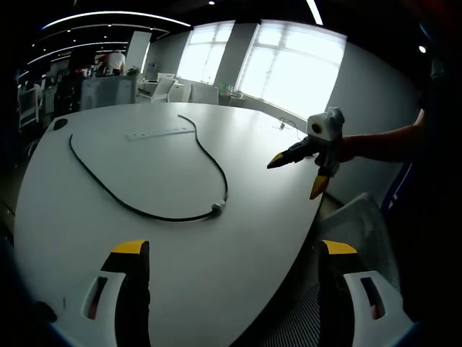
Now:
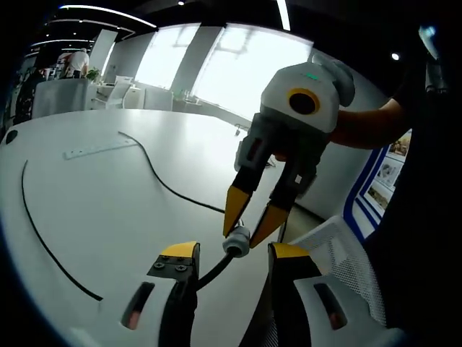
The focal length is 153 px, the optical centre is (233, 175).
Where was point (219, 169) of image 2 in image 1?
[265, 157]
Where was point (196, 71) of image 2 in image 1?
[238, 67]
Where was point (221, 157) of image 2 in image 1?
[266, 147]
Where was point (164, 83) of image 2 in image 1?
[207, 79]
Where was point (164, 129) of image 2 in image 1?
[214, 120]
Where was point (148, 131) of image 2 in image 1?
[197, 121]
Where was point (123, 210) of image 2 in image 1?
[183, 181]
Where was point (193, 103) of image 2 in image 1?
[238, 97]
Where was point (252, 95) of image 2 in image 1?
[295, 91]
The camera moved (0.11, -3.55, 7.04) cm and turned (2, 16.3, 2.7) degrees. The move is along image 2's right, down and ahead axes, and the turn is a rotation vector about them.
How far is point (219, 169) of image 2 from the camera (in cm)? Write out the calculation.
Same point in image 1: (265, 157)
Lens distortion: small
Corrected for the turn = (265, 157) rotated by (-2, -16.3, -2.7) degrees = (220, 162)
Parallax in y = 162 - 169 = -7 px, too small to triangulate
Depth by eye ≈ 60.4 cm
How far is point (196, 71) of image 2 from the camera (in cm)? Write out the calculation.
Same point in image 1: (238, 67)
Lens distortion: too large to triangulate
Depth by eye ≈ 260.6 cm
